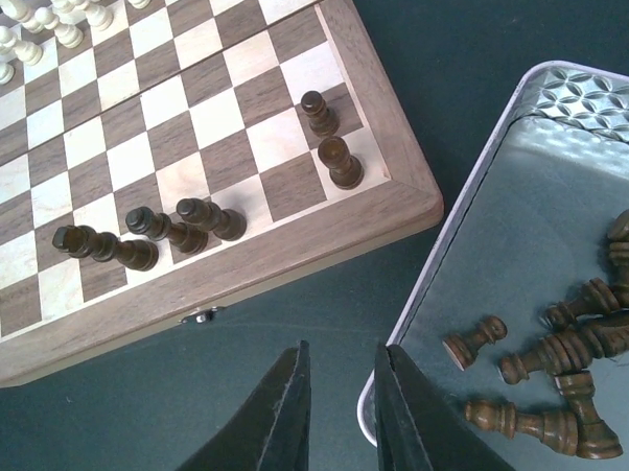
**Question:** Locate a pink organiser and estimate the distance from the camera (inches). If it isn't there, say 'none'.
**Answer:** none

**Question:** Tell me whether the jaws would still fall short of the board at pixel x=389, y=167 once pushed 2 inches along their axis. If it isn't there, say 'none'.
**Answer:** Yes.

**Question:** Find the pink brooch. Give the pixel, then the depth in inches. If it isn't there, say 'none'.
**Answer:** none

